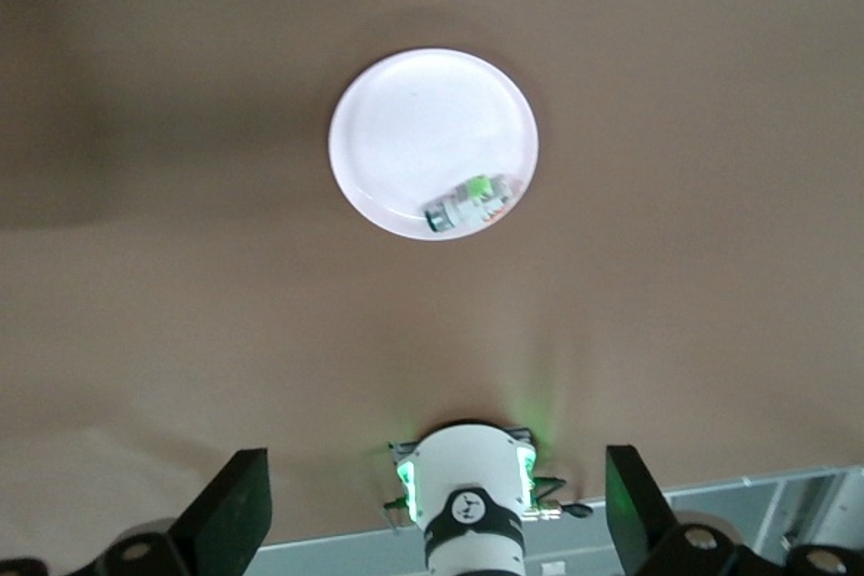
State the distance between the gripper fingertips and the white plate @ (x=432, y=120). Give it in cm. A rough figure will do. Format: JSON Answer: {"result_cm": 39}
